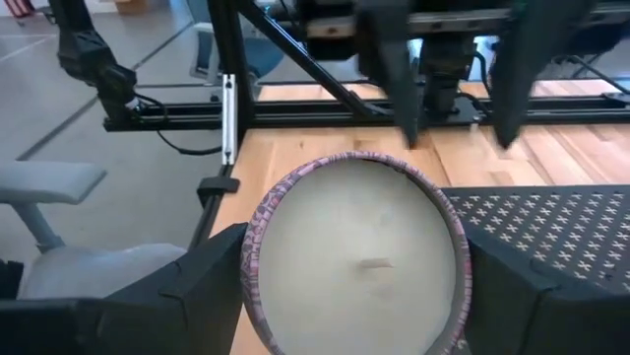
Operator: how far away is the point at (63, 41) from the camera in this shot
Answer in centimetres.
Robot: 54.2
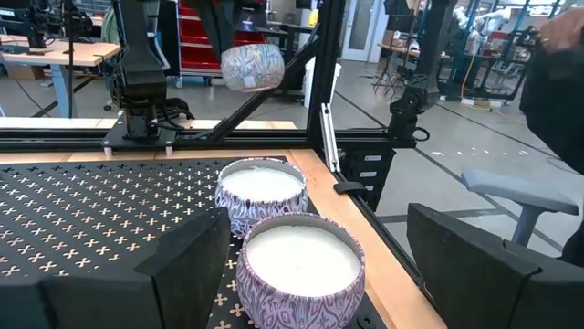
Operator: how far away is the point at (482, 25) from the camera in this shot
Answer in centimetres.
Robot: 426.4
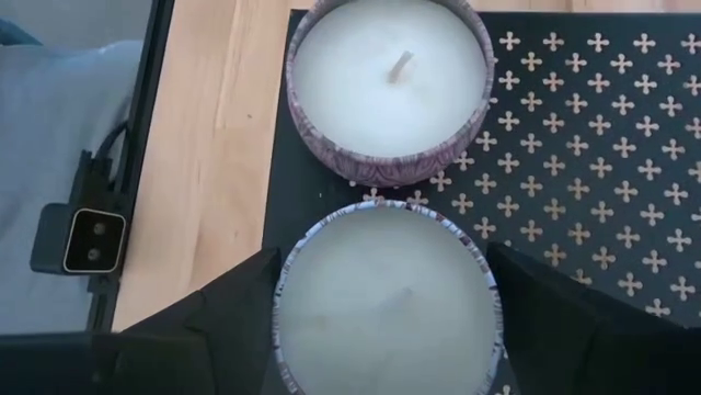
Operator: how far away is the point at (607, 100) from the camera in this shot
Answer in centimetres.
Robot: 12.8
